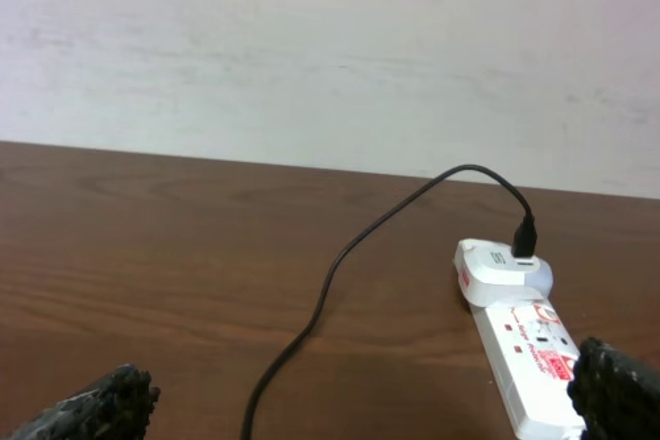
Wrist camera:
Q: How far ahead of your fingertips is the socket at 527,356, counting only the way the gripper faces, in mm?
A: 166 mm.
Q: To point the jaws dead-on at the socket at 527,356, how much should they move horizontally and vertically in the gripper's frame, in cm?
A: Right 12.7 cm / down 13.0 cm.
